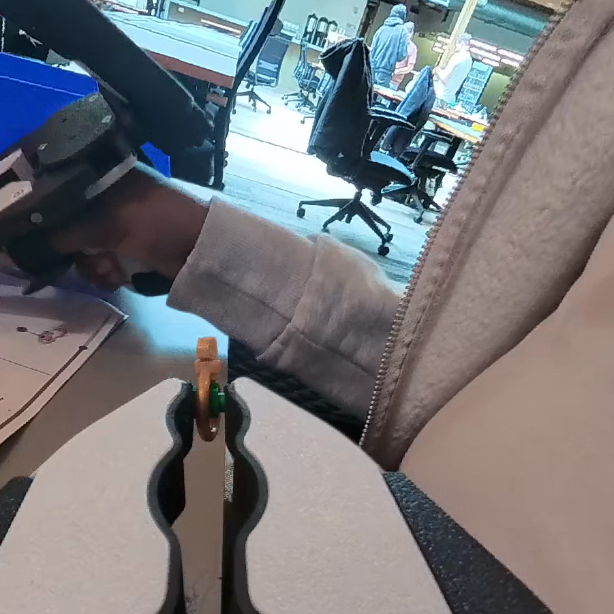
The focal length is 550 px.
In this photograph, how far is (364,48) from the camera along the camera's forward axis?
3.394 m

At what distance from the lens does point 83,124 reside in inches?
11.83

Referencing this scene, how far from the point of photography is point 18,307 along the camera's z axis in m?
0.319

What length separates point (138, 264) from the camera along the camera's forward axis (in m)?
0.336

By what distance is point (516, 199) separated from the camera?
0.292m

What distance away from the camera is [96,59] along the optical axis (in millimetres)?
277

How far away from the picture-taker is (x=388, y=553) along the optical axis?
0.077 meters
